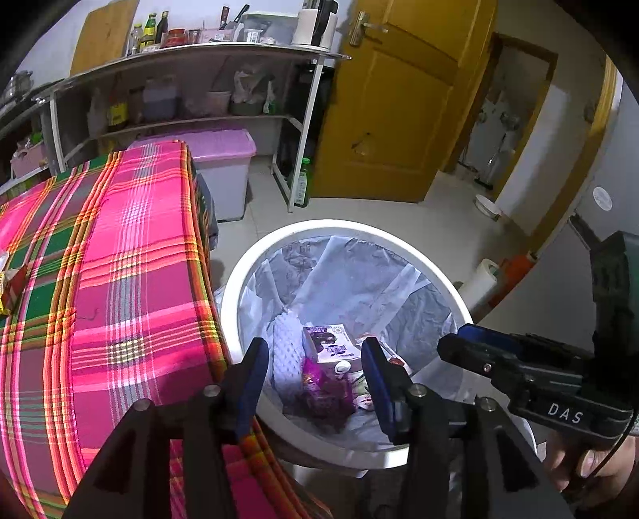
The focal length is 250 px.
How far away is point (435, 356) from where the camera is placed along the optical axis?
0.786 ft

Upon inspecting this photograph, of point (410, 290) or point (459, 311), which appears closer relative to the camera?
point (459, 311)

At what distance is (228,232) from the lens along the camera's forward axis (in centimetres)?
92.5

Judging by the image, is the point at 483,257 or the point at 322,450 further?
the point at 483,257

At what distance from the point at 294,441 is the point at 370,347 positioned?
0.075 metres

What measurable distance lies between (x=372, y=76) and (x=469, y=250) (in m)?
1.102

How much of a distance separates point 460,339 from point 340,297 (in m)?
0.197

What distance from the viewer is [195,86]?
31.18 inches

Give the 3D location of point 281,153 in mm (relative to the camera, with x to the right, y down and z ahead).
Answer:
(-187, -671, 1177)

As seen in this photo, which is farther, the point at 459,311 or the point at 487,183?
the point at 487,183

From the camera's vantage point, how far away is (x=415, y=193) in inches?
55.62

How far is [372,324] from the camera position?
0.322 m

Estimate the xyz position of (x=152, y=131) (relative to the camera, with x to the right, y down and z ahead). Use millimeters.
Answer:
(-754, -677, 783)

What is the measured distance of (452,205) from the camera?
5.505 feet

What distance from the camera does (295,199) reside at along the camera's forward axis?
1.092m

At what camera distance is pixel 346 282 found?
12.21 inches

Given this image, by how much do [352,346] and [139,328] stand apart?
0.656 feet

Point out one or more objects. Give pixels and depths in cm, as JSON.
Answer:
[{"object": "purple wrapper", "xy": [327, 391], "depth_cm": 20.9}, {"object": "desk", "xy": [131, 279], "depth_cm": 13.7}, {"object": "white trash bin", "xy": [239, 287], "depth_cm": 18.1}]
